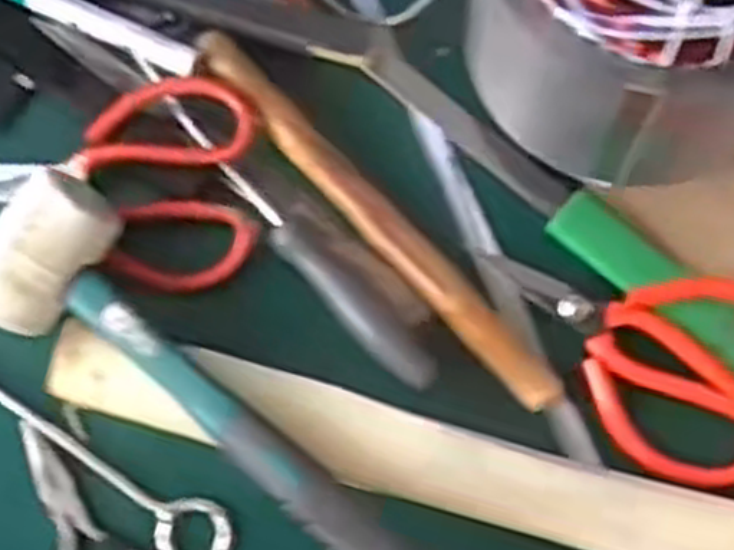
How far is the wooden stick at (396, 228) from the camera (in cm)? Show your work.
Edge pixels: (201, 34), (554, 404)
Actual span ≈ 25.0 cm
Span in the image = sqrt((554 - 201)^2 + (404 - 34)^2) = 511 px
Focal length ≈ 1130 px
Distance = focal length * actual span / span in the image = 1130 * 25.0 / 511 = 55.3 cm
